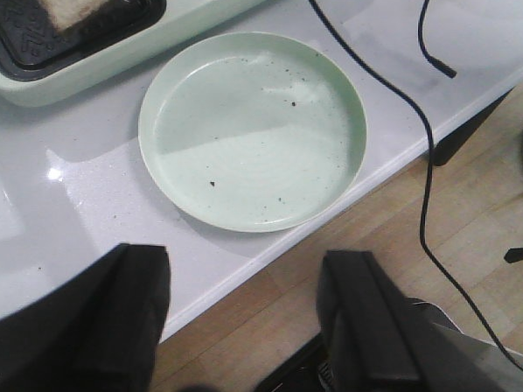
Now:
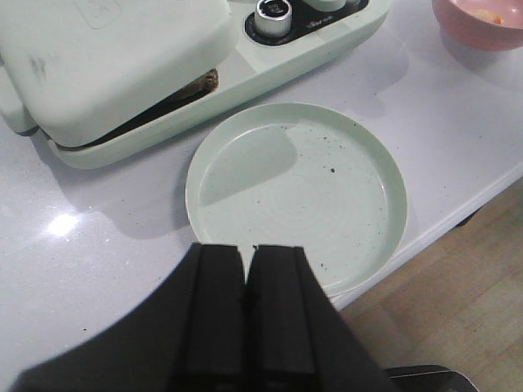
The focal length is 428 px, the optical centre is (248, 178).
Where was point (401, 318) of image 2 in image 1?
[380, 255]
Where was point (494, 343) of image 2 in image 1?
[469, 276]
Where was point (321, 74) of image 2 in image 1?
[285, 2]
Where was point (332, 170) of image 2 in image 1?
[293, 103]
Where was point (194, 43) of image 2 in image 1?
out of view
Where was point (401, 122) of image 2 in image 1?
[368, 52]
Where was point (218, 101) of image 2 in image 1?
[169, 31]
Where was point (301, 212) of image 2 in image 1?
[260, 147]
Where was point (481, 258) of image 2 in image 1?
[460, 196]
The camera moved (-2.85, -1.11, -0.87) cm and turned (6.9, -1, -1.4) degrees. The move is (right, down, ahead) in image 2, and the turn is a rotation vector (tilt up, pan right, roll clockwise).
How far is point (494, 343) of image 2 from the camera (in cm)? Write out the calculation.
Match in image 1: (469, 276)
Lens distortion: small
With the camera's turn undone = (469, 276) rotated by (-6.9, 1, 1.4) degrees = (484, 339)
Parallax in x = 484 - 494 = -10 px
Pixels from centre = 484 - 248 = 236 px
Depth = (focal length * move right - pixels from centre * move ahead) / parallax = (428 * (-2.85) - 236 * (-0.87)) / (-10) = (-1219.8 - (-205.32)) / (-10) = -1014.48 / (-10) = 101.4 cm
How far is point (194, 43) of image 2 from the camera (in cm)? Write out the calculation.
Match in image 1: out of view, so can't triangulate
Depth ≈ 30.7 cm
